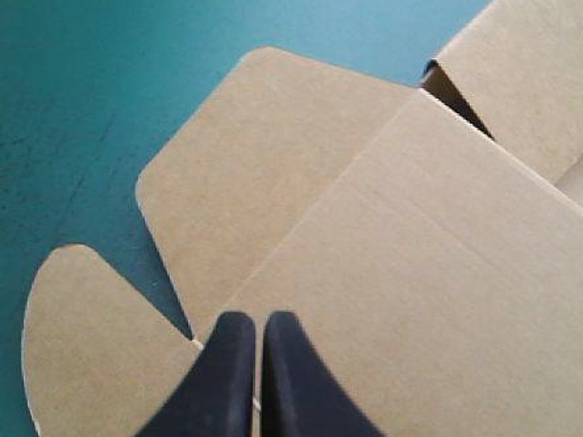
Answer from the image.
<question>Is pixel column 50, row 416 less than 18 centimeters away from where the picture was taken?
a) Yes b) No</question>
<answer>b</answer>
<question>Find the depth of pixel column 495, row 173.
a) 52 centimeters b) 34 centimeters</question>
<answer>b</answer>
<question>Please tell me the depth of pixel column 478, row 112 as seen from the camera.
a) 18 centimeters b) 166 centimeters c) 79 centimeters d) 37 centimeters</question>
<answer>d</answer>
<question>In this picture, how far from the camera is pixel column 412, row 153?
a) 35 centimeters b) 22 centimeters</question>
<answer>a</answer>
